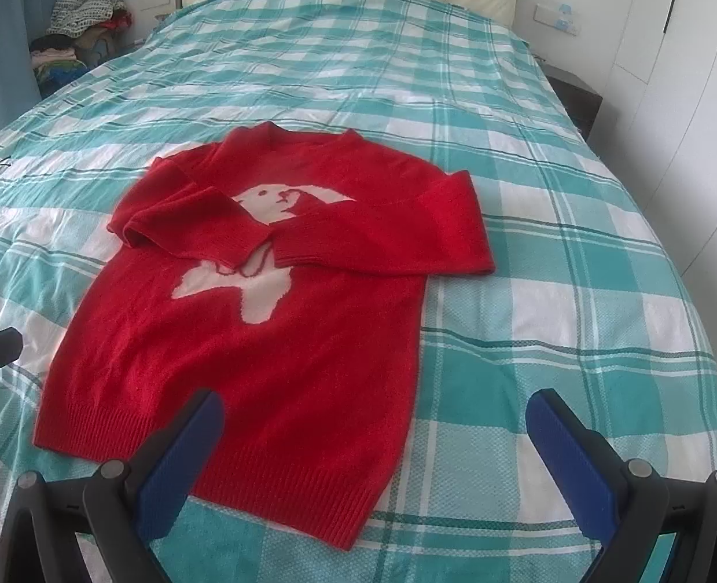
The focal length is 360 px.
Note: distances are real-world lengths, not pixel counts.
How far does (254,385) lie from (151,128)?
543mm

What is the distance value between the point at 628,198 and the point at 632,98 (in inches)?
51.15

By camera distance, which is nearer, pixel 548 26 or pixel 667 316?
pixel 667 316

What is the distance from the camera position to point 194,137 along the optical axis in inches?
19.35

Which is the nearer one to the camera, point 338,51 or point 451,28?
point 338,51

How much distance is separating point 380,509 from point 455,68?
3.525ft

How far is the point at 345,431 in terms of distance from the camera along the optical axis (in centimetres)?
23.6

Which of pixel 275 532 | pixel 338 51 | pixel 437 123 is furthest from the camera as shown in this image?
pixel 338 51

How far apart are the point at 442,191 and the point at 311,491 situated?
31.8 cm

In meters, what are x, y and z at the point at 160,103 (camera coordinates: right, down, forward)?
(-0.448, -0.418, 0.627)

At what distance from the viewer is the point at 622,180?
123.8 cm

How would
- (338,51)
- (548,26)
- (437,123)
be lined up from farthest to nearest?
(548,26) > (338,51) > (437,123)

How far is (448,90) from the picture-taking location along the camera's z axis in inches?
27.87

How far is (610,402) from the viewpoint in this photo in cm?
25.7

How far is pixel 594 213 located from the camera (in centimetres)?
39.5

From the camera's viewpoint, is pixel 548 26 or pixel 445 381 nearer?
pixel 445 381

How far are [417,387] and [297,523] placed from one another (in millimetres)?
136

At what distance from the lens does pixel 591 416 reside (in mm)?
252

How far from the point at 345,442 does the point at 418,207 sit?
262 mm

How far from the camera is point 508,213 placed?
40.0 cm

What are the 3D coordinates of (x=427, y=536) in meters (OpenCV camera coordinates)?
(0.044, 0.162, 0.192)

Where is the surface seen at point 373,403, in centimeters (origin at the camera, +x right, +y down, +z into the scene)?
(1.1, 8.1, 25.0)

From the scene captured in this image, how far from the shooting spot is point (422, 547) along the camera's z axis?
188 millimetres
